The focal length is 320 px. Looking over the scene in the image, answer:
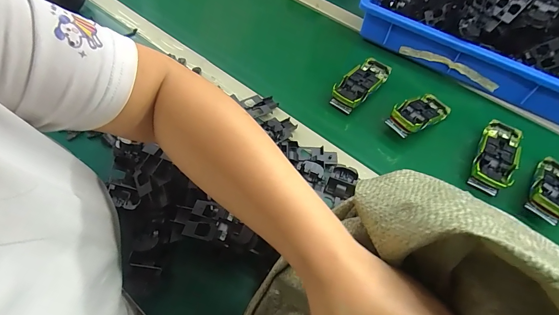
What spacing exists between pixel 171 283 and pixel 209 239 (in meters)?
0.070

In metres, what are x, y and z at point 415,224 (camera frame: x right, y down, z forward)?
(0.088, 0.044, 0.206)

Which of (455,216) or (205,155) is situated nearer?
(455,216)

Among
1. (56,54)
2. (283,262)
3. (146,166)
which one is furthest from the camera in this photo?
(146,166)

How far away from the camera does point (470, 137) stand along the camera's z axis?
0.654 meters

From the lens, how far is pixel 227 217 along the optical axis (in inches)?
14.18

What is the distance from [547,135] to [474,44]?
0.675ft

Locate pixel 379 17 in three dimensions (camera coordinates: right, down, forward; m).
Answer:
(0.190, -0.267, 0.606)

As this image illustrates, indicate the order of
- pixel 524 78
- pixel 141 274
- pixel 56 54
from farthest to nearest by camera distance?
pixel 524 78 > pixel 141 274 > pixel 56 54

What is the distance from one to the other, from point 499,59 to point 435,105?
0.395 ft

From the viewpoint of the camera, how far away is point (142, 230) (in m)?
0.381

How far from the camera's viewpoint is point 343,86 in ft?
1.823

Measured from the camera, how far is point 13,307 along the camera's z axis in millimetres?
191

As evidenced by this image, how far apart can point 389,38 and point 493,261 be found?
1.726ft

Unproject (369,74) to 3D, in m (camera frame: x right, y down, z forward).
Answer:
(0.160, -0.149, 0.571)

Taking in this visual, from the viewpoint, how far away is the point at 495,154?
1.576 ft

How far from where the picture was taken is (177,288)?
0.355 meters

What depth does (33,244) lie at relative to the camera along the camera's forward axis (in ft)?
0.696

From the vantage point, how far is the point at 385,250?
8.80 inches

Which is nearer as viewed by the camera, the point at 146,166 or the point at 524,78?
the point at 146,166

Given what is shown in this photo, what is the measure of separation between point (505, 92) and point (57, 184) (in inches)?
26.64

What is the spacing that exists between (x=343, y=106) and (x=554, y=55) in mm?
334

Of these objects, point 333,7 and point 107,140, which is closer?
point 107,140
